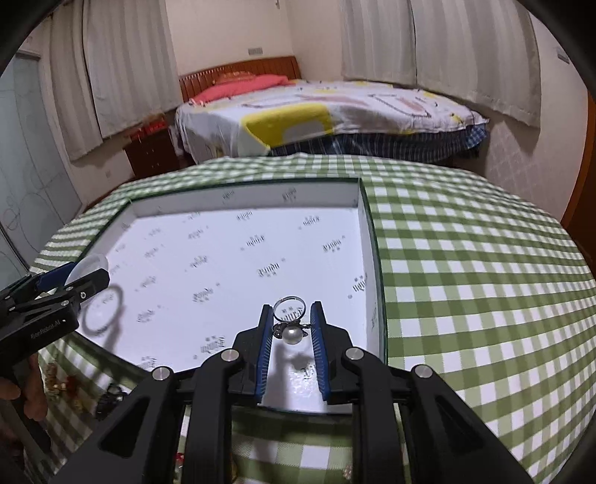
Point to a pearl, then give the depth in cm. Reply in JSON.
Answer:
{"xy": [291, 334], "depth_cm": 11.2}

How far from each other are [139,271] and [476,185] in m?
0.524

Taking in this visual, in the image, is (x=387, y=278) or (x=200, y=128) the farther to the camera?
(x=200, y=128)

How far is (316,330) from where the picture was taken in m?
0.094

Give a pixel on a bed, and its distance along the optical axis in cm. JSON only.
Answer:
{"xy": [335, 111], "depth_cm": 47.4}

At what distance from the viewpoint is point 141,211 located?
11.53 inches

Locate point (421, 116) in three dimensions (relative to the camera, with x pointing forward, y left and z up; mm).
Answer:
(638, -496, 525)

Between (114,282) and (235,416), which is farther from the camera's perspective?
(114,282)

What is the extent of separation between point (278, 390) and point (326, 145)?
20.96 inches

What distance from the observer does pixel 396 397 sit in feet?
0.199

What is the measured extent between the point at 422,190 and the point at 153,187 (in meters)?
0.462

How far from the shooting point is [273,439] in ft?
0.322

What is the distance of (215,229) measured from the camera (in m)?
0.242

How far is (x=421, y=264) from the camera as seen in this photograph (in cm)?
17.4

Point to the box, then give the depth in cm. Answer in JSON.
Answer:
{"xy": [242, 197], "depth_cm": 25.5}

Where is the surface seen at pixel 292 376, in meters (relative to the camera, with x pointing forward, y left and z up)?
(0.125, -0.001, -0.074)

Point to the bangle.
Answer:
(91,265)

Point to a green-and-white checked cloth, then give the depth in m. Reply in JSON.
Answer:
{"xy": [465, 279], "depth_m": 0.154}

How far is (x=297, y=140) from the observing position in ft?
1.563

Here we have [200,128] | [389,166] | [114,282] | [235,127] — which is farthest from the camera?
[200,128]

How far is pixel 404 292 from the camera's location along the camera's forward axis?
15.8cm

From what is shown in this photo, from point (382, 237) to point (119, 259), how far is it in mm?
309
